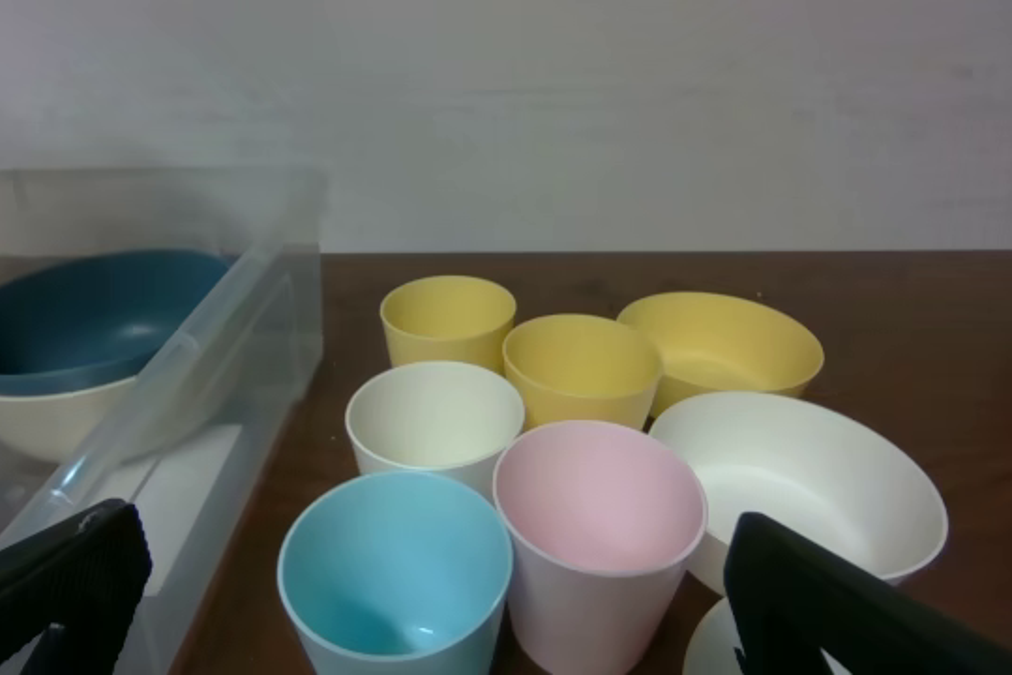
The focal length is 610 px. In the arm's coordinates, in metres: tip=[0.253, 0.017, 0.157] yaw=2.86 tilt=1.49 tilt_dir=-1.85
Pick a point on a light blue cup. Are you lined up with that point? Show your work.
Light blue cup: at (398, 544)
Going straight down, the gripper lands: below the image
Gap right in the image: about -0.022 m
Gap up in the image: about 0.107 m
Image right, in the arm's axes = (cos(yaw), sin(yaw)) = (cos(2.86), sin(2.86)) = (-0.961, 0.278)
Image up, in the arm's axes = (-sin(yaw), cos(yaw)) = (-0.278, -0.961)
Move = gap right * image right + gap up * image up = -0.022 * (-0.961, 0.278) + 0.107 * (-0.278, -0.961) = (-0.009, -0.109) m
New position = tip + move = (0.253, 0.017) + (-0.009, -0.109) = (0.244, -0.092) m
Length of the move = sqrt((-0.009)^2 + (-0.109)^2) = 0.109 m
Lined up (within 0.02 m)? 0.109 >= 0.02, so no
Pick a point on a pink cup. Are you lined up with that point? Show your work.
Pink cup: at (602, 505)
Going straight down, the gripper lands: below the image
Gap right in the image: about 0.064 m
Gap up in the image: about 0.127 m
Image right, in the arm's axes = (cos(yaw), sin(yaw)) = (cos(2.86), sin(2.86)) = (-0.961, 0.278)
Image up, in the arm's axes = (-sin(yaw), cos(yaw)) = (-0.278, -0.961)
Move = gap right * image right + gap up * image up = 0.064 * (-0.961, 0.278) + 0.127 * (-0.278, -0.961) = (-0.097, -0.104) m
New position = tip + move = (0.253, 0.017) + (-0.097, -0.104) = (0.156, -0.087) m
Length of the move = sqrt((-0.097)^2 + (-0.104)^2) = 0.142 m
Lined up (within 0.02 m)? 0.142 >= 0.02, so no
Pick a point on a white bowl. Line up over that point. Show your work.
White bowl: at (789, 462)
Going straight down, the gripper lands: below the image
Gap right in the image: about 0.180 m
Gap up in the image: about 0.184 m
Image right, in the arm's axes = (cos(yaw), sin(yaw)) = (cos(2.86), sin(2.86)) = (-0.961, 0.278)
Image up, in the arm's axes = (-sin(yaw), cos(yaw)) = (-0.278, -0.961)
Move = gap right * image right + gap up * image up = 0.180 * (-0.961, 0.278) + 0.184 * (-0.278, -0.961) = (-0.224, -0.127) m
New position = tip + move = (0.253, 0.017) + (-0.224, -0.127) = (0.029, -0.110) m
Length of the move = sqrt((-0.224)^2 + (-0.127)^2) = 0.257 m
Lined up already (within 0.02 m)? 0.257 >= 0.02, so no
